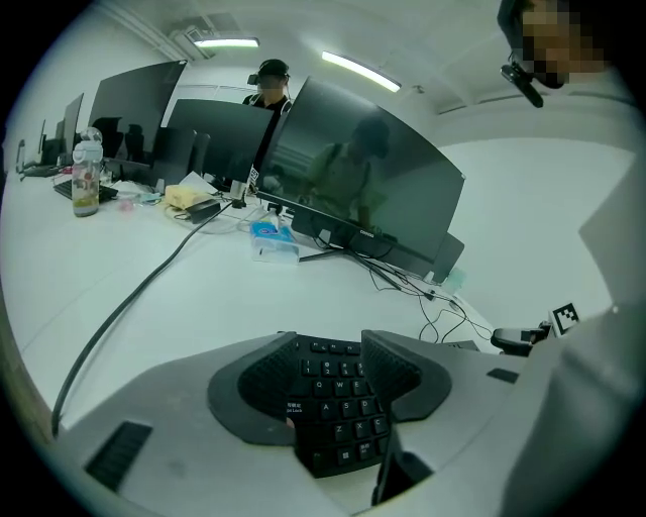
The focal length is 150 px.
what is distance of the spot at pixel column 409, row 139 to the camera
It's roughly 34 cm from the lens.
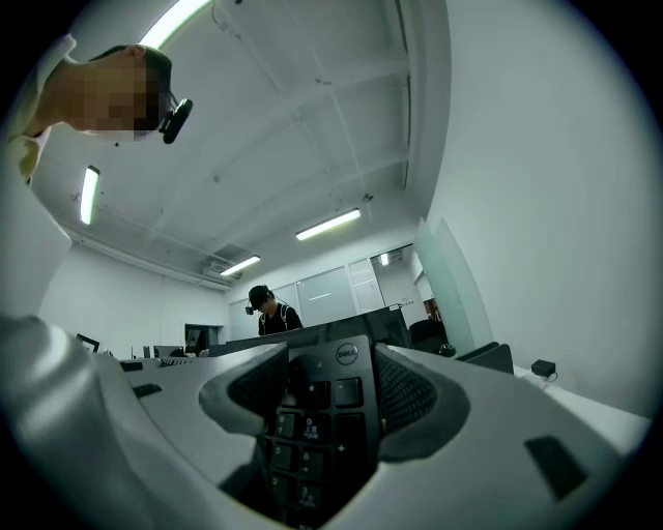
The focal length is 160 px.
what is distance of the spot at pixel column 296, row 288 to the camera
It's roughly 333 cm from the lens.
